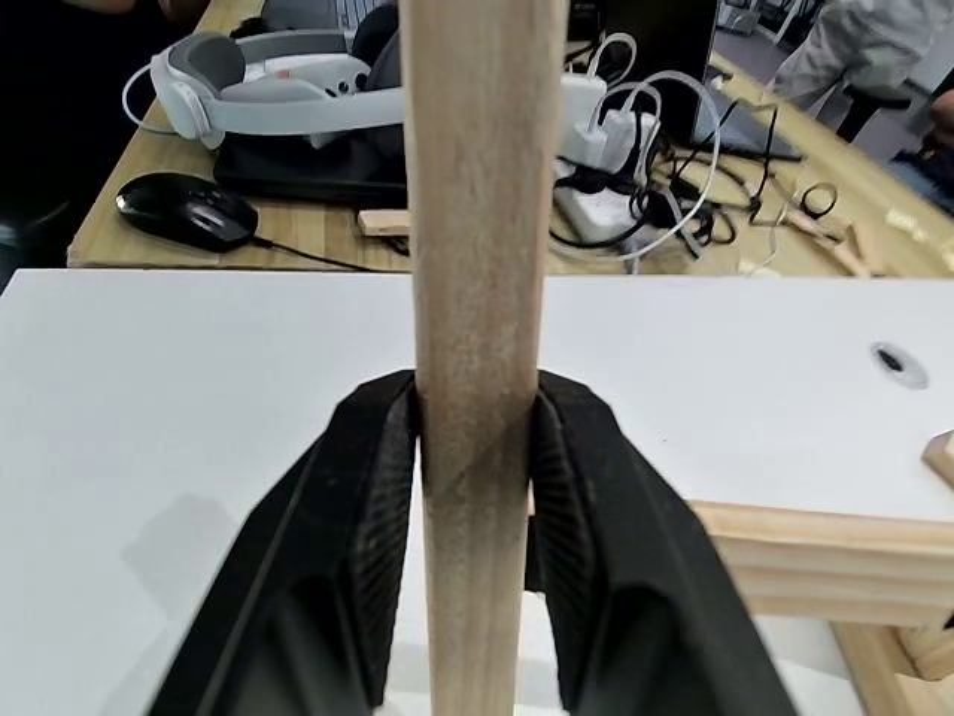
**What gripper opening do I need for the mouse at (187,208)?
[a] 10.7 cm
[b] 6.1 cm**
[b] 6.1 cm

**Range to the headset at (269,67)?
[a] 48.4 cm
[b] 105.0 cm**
[a] 48.4 cm

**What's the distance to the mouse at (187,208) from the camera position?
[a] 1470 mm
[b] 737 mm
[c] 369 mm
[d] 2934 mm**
[c] 369 mm

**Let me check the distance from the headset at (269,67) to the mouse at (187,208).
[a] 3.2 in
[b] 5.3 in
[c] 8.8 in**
[c] 8.8 in

